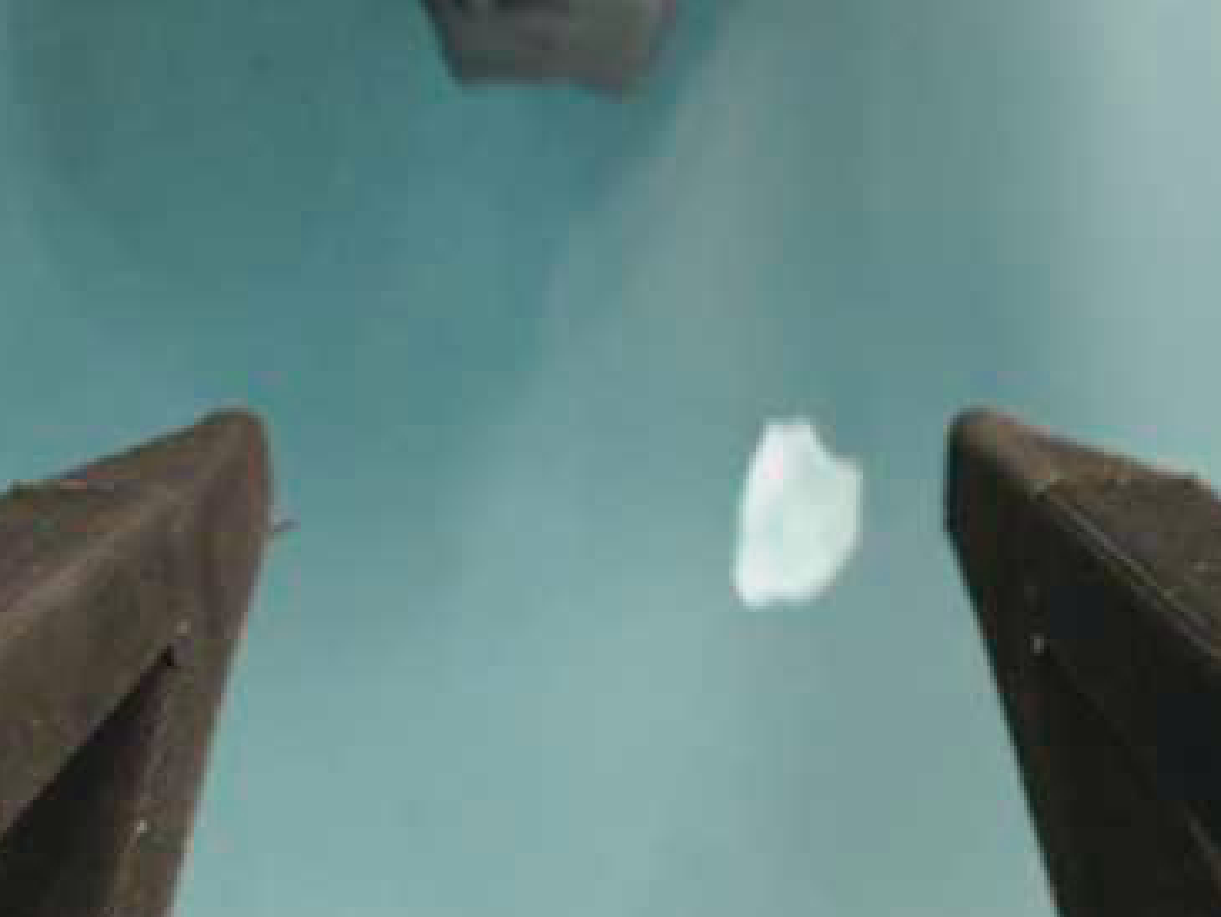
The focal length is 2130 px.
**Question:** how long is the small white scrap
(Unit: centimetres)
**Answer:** 1.8 cm

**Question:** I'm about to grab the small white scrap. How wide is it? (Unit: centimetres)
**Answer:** 1.2 cm

